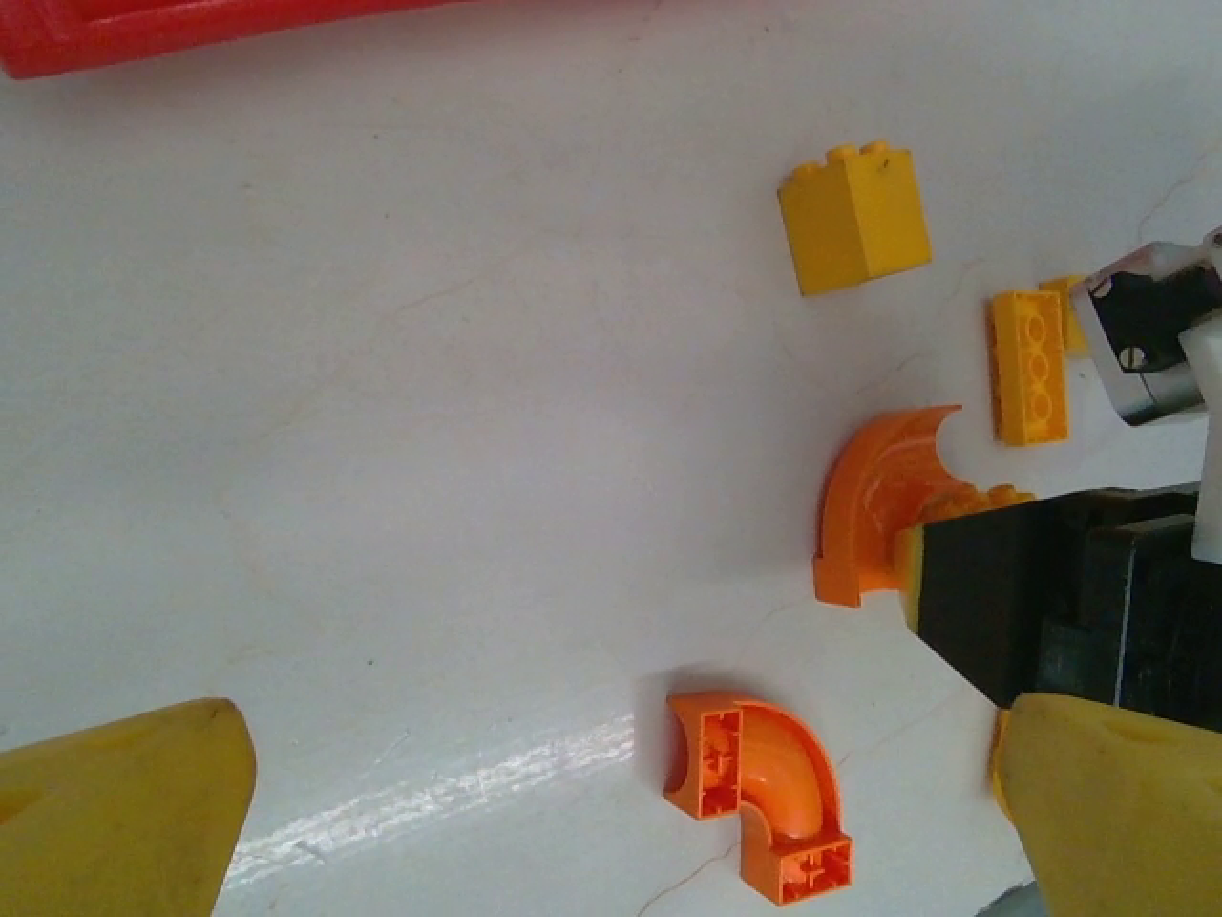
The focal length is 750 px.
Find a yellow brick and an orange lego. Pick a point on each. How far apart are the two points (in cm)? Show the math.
Yellow brick: pixel (854, 220), depth ≈ 23.7 cm
Orange lego: pixel (749, 759), depth ≈ 23.4 cm
Difference in the image plane ≈ 17.3 cm
Depth difference = 23.7 - 23.4 = 0.3 cm
Total distance = √(difference in the image plane² + depth difference²) = √(17.3² + 0.3²) = 17.3 cm
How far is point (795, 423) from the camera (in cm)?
26.1
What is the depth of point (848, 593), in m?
0.250
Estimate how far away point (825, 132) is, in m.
0.271
